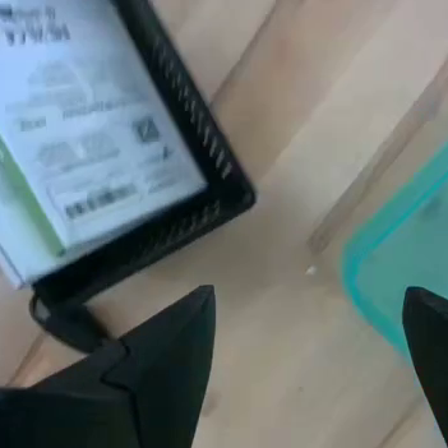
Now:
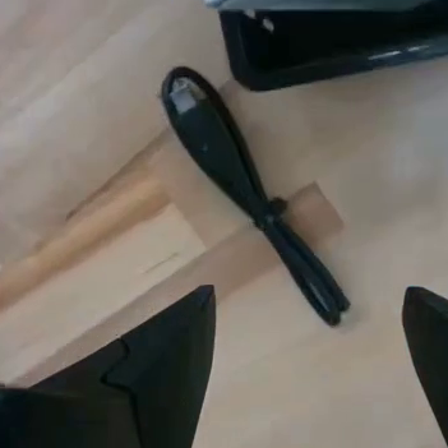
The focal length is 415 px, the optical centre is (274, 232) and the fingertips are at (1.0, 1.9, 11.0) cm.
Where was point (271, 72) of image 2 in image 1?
[77, 294]
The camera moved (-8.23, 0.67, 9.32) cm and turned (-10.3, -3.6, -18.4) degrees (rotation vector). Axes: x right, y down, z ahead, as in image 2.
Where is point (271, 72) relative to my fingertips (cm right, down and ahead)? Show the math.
In image 1: (77, 294)
Lens distortion: small
With the camera's turn undone = (77, 294) rotated by (10.3, 3.6, 18.4) degrees = (110, 160)
Parallax in x = 110 - 271 = -161 px
Pixels from centre = 110 - 274 = -164 px
Depth = (focal length * move right - pixels from centre * move ahead) / parallax = (415 * (-8.23) - (-164) * 9.32) / (-161) = (-3415.45 - (-1528.48)) / (-161) = -1886.97 / (-161) = 11.7 cm
Right of the camera = (x - centre x) * depth / focal length = (271 - 274) * 11.7 / 415 = -0.1 cm
Down from the camera = (y - centre y) * depth / focal length = (72 - 232) * 11.7 / 415 = -4.5 cm
From the fingertips = (right, down, depth) - fingertips = (-0.1, -4.5, 11.7) - (1.0, 1.9, 11.0) = (-1.1, -6.4, 0.7) cm
Would the fingertips close on that exact spot? no
